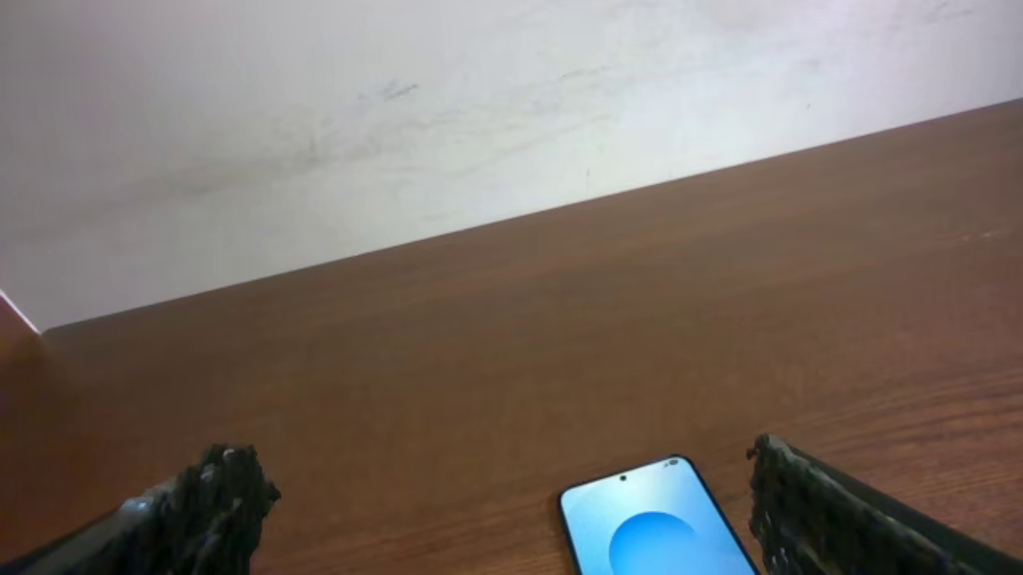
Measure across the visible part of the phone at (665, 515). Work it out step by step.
Actual span ≈ 7.9 cm
Edges: (561, 515), (723, 515)
Span in the image = 723 - 561 = 162 px
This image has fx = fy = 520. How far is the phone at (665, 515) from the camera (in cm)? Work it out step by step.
Distance from the camera = focal length · actual span / span in the image = 520 · 7.9 / 162 = 25.4 cm
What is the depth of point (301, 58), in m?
0.51
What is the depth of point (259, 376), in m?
0.45
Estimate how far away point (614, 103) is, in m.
0.57
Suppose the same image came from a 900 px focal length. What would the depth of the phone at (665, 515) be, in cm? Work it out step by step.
Distance from the camera = focal length · actual span / span in the image = 900 · 7.9 / 162 = 43.9 cm
